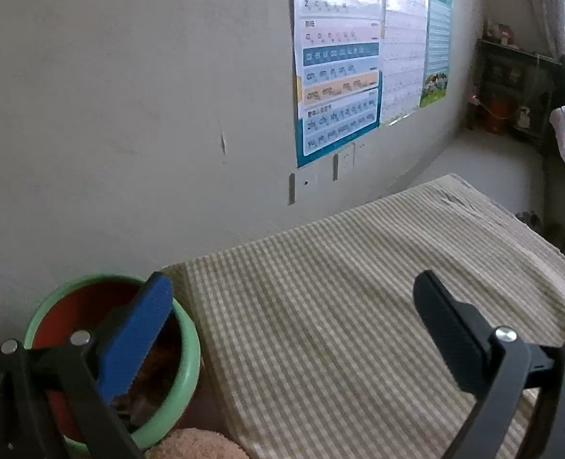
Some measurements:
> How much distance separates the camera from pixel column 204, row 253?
62.0 centimetres.
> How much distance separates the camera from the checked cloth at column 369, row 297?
34.8 centimetres.
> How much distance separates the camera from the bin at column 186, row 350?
26.8 centimetres.
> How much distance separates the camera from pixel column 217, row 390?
26.6 centimetres.
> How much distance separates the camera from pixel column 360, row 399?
25.1 centimetres.
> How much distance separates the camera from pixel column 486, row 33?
158.7 centimetres.
